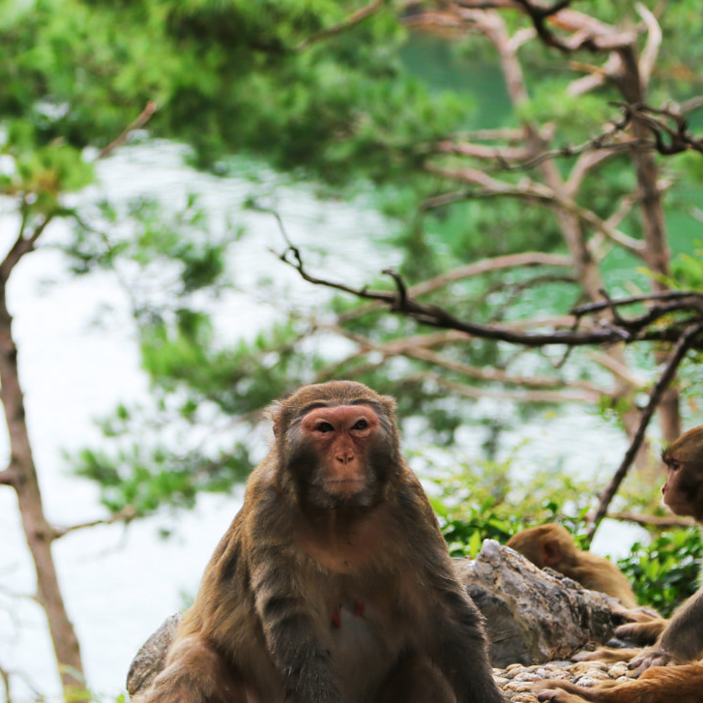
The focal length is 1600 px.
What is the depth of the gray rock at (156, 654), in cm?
612.1
